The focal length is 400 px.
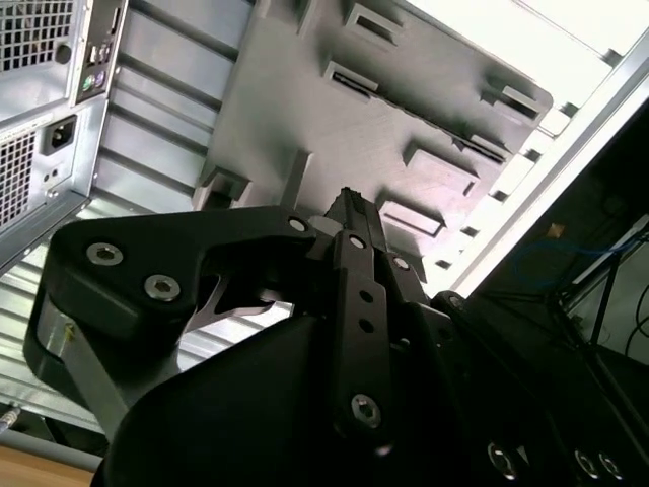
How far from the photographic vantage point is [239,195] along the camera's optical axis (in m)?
0.306

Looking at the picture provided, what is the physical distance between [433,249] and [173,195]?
232mm

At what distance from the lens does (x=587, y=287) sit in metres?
1.201

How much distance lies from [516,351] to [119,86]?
31.9 cm

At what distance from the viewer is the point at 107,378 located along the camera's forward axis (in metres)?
0.068

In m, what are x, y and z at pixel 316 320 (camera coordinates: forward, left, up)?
(0.092, 0.001, -0.018)

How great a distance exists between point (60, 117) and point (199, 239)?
21.7 centimetres

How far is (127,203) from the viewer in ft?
1.165

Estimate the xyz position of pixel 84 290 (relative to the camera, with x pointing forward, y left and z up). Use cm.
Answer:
(7.1, 4.2, -0.9)

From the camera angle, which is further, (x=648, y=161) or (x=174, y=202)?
(x=648, y=161)

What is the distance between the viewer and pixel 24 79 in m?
0.201

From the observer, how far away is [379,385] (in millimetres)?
73

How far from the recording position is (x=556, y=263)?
4.226 feet

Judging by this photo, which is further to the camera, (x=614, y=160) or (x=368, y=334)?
(x=614, y=160)

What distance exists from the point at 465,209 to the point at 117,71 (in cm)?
29.1

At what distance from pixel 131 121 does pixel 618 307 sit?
58.69 inches

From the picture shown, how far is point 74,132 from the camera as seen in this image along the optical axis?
296mm

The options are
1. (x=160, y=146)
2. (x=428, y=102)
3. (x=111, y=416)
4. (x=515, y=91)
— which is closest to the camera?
(x=111, y=416)

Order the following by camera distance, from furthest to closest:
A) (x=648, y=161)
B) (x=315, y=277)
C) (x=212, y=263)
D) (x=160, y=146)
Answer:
(x=648, y=161), (x=160, y=146), (x=315, y=277), (x=212, y=263)

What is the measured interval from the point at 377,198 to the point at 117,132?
217 mm

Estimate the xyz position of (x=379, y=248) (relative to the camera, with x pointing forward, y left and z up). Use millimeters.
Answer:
(136, -19, -3)

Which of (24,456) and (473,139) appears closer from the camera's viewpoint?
(473,139)

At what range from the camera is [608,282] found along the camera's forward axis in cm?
112.7
